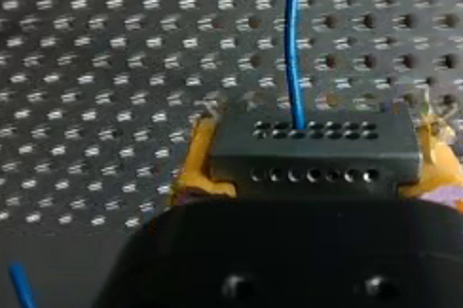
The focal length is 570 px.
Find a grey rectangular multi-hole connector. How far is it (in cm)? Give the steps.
Pixel: (351, 156)
Opposite edges: (211, 154), (420, 154)
Span in pixels = 420 - 211 = 209 px
True span: about 4.2 cm
Depth = focal length * true span / span in pixels = 570 * 4.2 / 209 = 11.5 cm
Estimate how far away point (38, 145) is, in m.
0.318
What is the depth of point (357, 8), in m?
0.282
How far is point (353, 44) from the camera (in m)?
0.285
